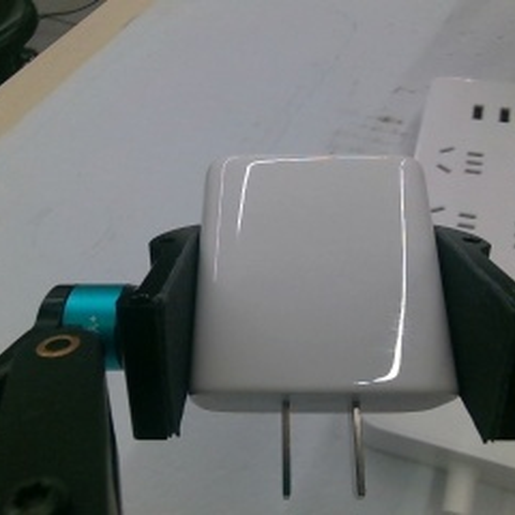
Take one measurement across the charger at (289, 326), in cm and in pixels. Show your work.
Real size: about 4.9 cm
Endpoints: (196, 326), (447, 326)
Size in the image = 447 - 196 = 251 px
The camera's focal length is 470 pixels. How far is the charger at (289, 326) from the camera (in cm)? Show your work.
Distance = focal length * real size / size in the image = 470 * 4.9 / 251 = 9.2 cm
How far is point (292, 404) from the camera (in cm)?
8.8
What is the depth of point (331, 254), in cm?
9.4
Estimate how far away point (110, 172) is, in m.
0.312
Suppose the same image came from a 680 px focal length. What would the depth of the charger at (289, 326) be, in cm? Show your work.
Distance = focal length * real size / size in the image = 680 * 4.9 / 251 = 13.3 cm
